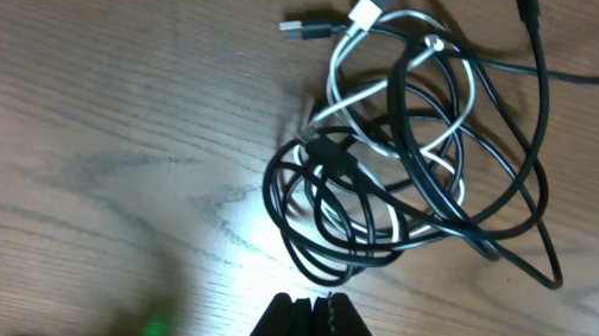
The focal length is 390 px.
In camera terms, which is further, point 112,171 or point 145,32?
point 112,171

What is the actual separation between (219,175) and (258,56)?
85mm

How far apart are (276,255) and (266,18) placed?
6.58 inches

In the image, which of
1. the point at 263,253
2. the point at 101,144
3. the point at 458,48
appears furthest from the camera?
the point at 263,253

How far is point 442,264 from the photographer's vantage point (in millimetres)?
295

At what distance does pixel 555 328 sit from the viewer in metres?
0.319

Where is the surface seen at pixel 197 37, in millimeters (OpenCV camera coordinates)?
(-61, -79, 237)

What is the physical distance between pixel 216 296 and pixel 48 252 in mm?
130

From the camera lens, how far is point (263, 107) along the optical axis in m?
0.252

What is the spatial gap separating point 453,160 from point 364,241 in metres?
0.085

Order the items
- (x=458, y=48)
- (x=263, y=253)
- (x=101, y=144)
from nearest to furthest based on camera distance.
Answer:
(x=458, y=48)
(x=101, y=144)
(x=263, y=253)

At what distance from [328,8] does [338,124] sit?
7.0 cm

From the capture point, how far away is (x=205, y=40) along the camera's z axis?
0.238m

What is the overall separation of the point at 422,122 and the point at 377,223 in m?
0.080

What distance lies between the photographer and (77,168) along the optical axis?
10.53 inches

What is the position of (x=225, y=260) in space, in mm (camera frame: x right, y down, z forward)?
(-56, 71, 295)

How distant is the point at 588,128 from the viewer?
0.838 ft

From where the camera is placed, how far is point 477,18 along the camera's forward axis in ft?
0.760

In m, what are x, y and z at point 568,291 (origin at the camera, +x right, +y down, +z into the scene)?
(0.221, 0.102, 0.305)

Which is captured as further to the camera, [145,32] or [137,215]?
[137,215]

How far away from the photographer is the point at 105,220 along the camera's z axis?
0.282 m

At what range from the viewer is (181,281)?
11.88 inches

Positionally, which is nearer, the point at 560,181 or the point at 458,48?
the point at 458,48
